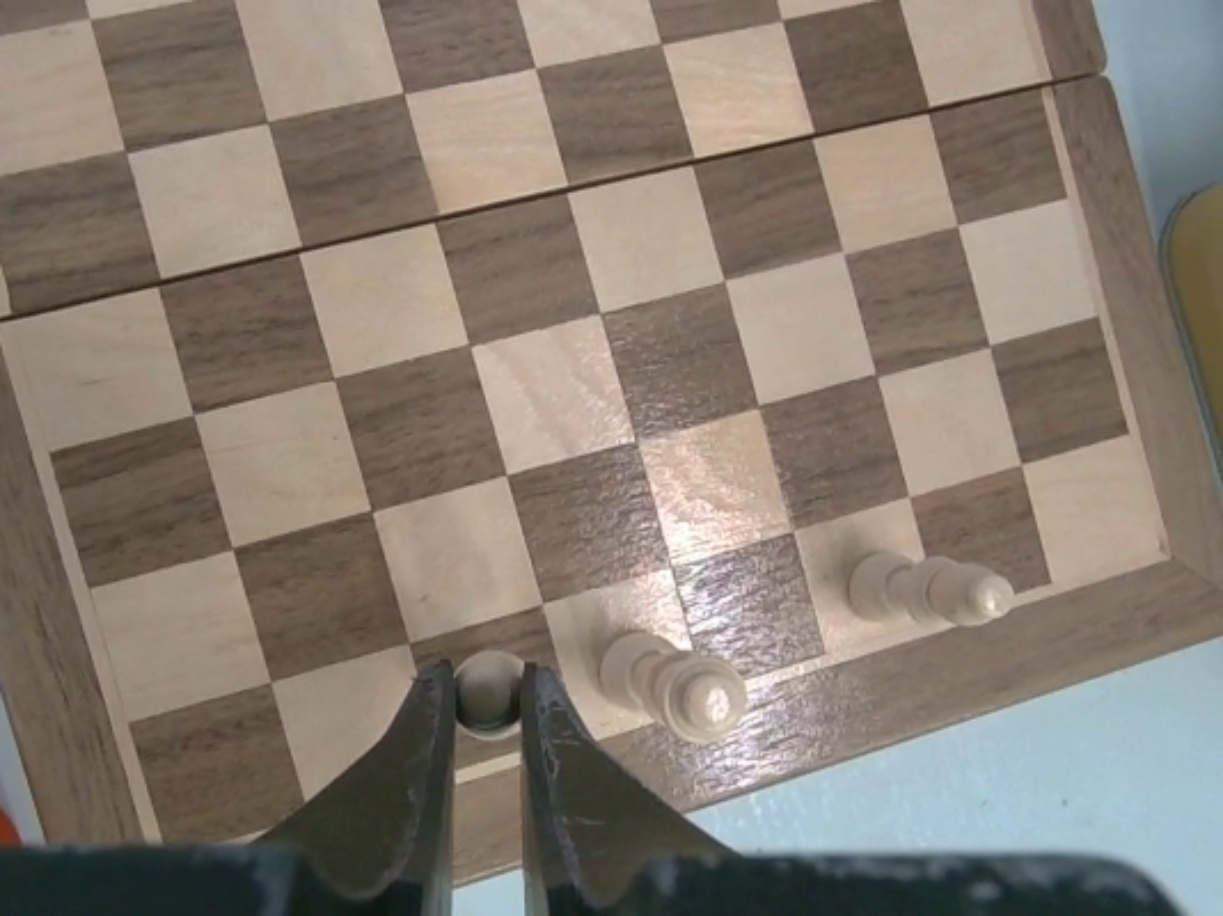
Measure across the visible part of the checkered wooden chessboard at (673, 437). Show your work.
Real size ≈ 24.9 cm
Edge pixels: (79, 591), (1110, 325)
Size in pixels = √((1110 − 79)² + (591 − 325)²) = 1065 px
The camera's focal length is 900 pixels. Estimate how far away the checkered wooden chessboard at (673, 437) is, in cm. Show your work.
Depth = focal length × real size ÷ size in pixels = 900 × 24.9 ÷ 1065 = 21.0 cm
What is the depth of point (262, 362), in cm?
19.1
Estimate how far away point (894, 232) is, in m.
0.211
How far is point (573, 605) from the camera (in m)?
0.200
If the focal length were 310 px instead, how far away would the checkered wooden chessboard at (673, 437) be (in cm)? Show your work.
Depth = focal length × real size ÷ size in pixels = 310 × 24.9 ÷ 1065 = 7.2 cm
